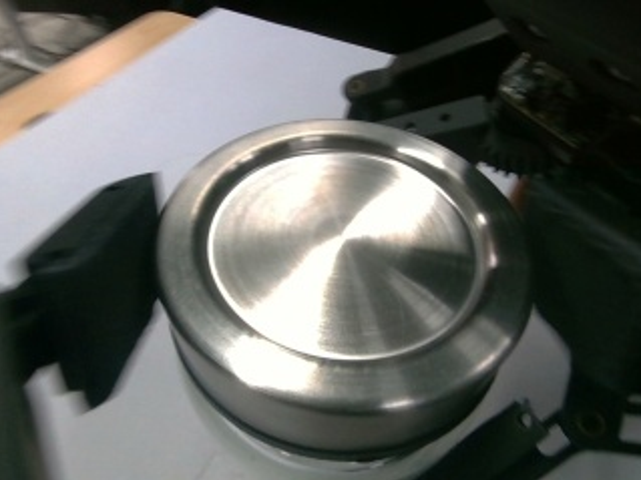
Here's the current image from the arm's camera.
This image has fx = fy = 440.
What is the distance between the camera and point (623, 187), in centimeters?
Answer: 10.0 centimeters
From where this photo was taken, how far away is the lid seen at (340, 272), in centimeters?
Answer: 7.9 centimeters
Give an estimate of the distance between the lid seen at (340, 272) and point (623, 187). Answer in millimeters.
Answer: 71 millimeters
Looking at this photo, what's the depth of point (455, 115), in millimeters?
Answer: 122 millimeters
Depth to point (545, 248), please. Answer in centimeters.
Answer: 8.2 centimeters
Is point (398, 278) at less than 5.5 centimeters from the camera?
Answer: No
